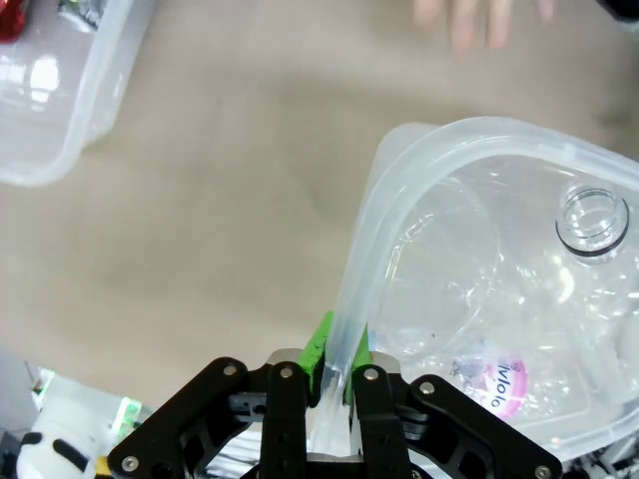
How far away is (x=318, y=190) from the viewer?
29.3 centimetres

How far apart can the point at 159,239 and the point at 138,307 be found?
0.078m

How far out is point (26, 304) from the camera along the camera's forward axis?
1.000ft

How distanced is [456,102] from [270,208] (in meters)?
0.182

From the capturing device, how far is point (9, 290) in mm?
297

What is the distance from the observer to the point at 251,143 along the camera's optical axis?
0.274 meters

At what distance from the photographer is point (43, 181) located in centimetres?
17.2

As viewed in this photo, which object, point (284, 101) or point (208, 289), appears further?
point (208, 289)

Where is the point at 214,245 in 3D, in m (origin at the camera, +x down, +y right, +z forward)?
(0.001, -0.090, 0.302)

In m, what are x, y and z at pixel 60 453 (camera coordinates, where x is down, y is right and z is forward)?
(0.276, -0.342, 0.330)

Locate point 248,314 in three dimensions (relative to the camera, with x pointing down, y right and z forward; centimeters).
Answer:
(6.6, -6.7, 33.1)

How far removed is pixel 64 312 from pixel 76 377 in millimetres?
96

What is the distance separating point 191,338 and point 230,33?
0.279 meters

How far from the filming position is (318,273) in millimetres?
321

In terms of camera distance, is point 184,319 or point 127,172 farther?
point 184,319

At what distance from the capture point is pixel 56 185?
0.266m

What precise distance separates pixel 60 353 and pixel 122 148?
25.7 cm

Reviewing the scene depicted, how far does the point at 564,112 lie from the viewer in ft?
0.928

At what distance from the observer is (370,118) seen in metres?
0.275

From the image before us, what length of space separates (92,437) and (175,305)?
304mm

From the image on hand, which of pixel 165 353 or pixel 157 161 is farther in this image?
pixel 165 353
